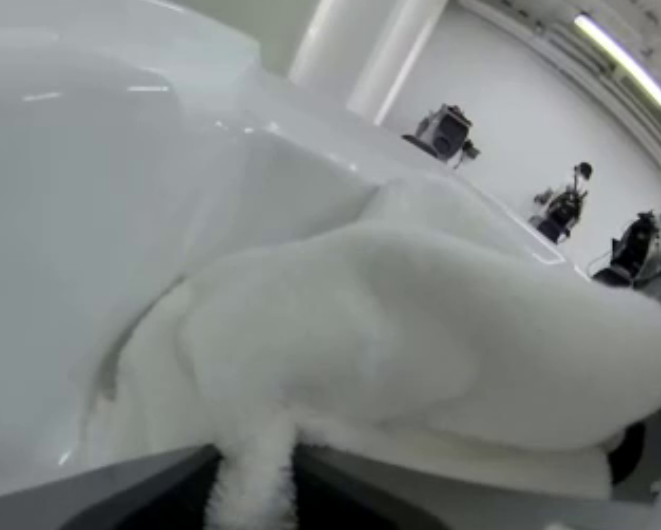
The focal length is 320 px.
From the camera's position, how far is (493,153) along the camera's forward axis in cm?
274.7

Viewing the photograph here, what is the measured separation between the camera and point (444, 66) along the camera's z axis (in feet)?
8.914

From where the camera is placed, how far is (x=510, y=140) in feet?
8.990

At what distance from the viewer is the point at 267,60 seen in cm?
69.1

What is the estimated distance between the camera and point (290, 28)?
0.701m

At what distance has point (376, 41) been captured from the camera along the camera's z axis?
3.106 feet

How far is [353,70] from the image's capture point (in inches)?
38.95

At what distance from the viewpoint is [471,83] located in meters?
2.740
